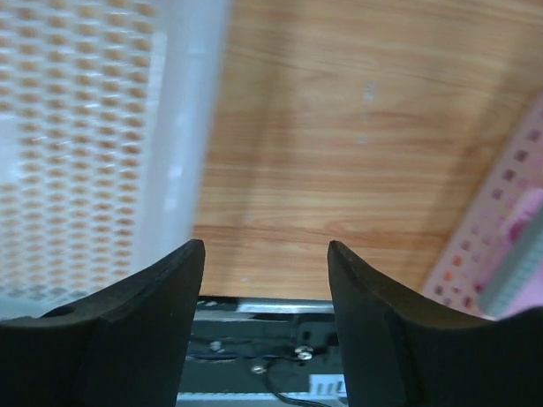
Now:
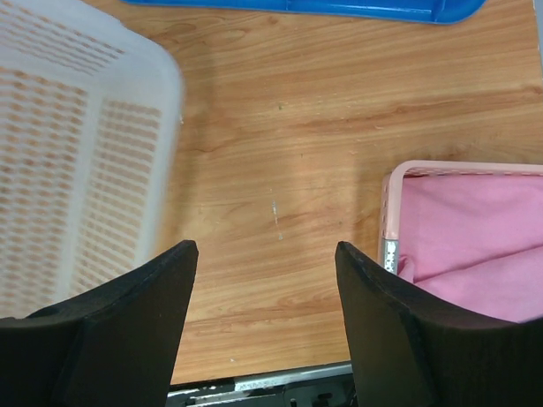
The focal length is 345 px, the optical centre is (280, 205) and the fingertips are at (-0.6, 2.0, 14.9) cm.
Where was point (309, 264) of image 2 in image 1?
[383, 186]
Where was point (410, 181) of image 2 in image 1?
out of view
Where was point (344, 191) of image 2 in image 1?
[473, 96]
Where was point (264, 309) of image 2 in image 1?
[305, 230]
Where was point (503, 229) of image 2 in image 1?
out of view
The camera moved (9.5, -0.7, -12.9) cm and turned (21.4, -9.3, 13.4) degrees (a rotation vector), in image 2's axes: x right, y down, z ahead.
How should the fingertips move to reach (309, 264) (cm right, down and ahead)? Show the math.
Match in image 1: (383, 186)
Lens distortion: small
Corrected for the turn = (383, 186) rotated by (-21.4, 9.3, -13.4) degrees = (461, 287)
Shift in x = 461 - 309 = 152 px
Pixels from centre = 461 - 280 = 181 px
Depth = (focal length * move right - pixels from centre * move ahead) / shift = (345 * 9.5 - 181 * (-12.9)) / 152 = (3277.5 - (-2334.9)) / 152 = 5612.4 / 152 = 36.9 cm
Right of the camera = (x - centre x) * depth / focal length = (309 - 280) * 36.9 / 345 = 3.1 cm
Down from the camera = (y - centre y) * depth / focal length = (264 - 205) * 36.9 / 345 = 6.3 cm
From the fingertips = (right, down, depth) - fingertips = (3.1, 6.3, 36.9) - (-0.6, 2.0, 14.9) = (3.7, 4.3, 22.0) cm
Between the fingers? no
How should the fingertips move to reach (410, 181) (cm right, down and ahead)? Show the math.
Match in image 1: out of view, so can't triangulate
Depth by eye ≈ 32.1 cm
Right of the camera = (x - centre x) * depth / focal length = (410 - 280) * 32.1 / 345 = 12.1 cm
Down from the camera = (y - centre y) * depth / focal length = (181 - 205) * 32.1 / 345 = -2.2 cm
From the fingertips = (right, down, depth) - fingertips = (12.1, -2.2, 32.1) - (-0.6, 2.0, 14.9) = (12.7, -4.2, 17.2) cm
Between the fingers? no
